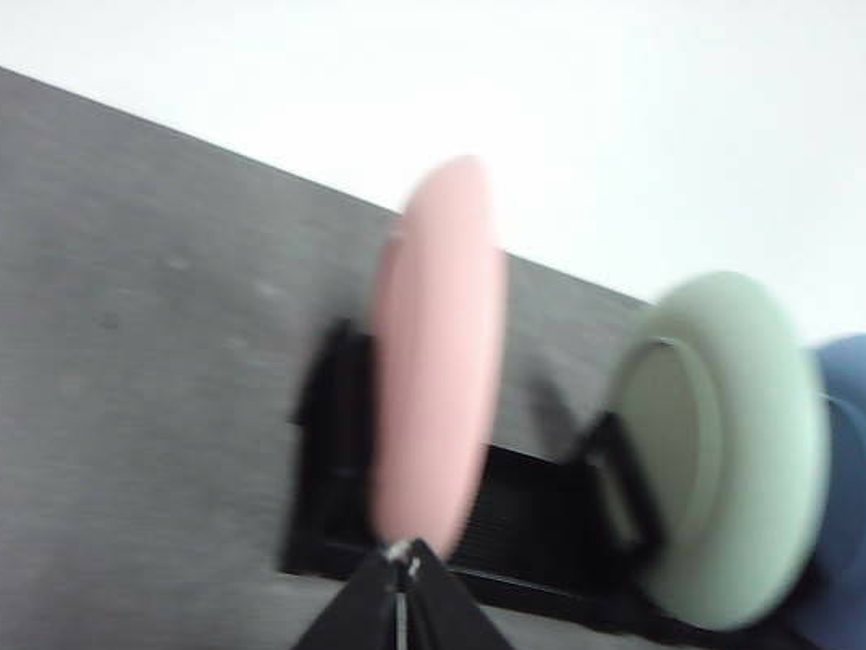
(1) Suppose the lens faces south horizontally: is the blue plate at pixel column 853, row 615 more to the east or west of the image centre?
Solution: West
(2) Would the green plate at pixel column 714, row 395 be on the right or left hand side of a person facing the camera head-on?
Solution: Left
